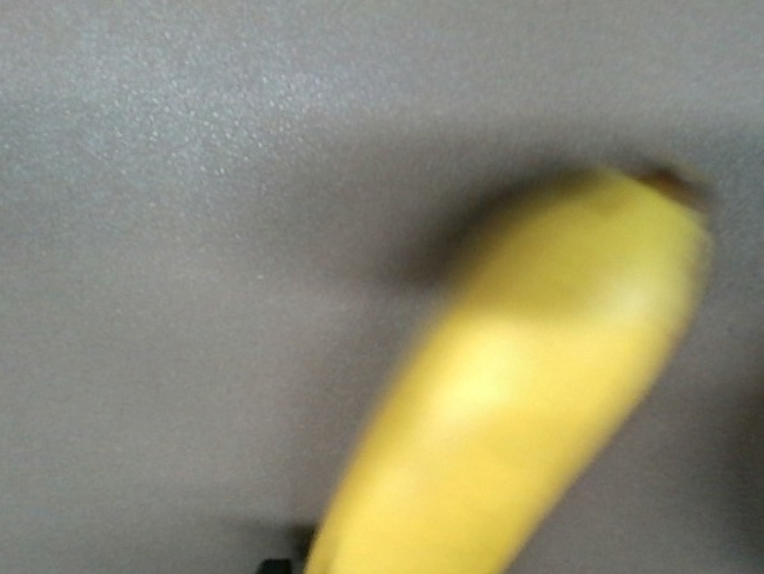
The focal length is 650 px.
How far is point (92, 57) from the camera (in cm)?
12.8
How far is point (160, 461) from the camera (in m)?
0.156
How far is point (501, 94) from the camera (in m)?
0.127
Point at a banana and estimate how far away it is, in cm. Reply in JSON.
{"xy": [574, 296], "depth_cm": 11.4}
